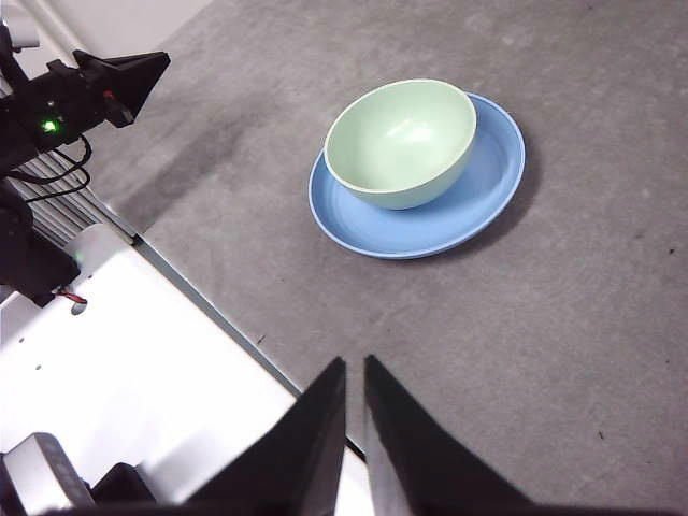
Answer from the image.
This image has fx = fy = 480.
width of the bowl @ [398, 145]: 134 mm
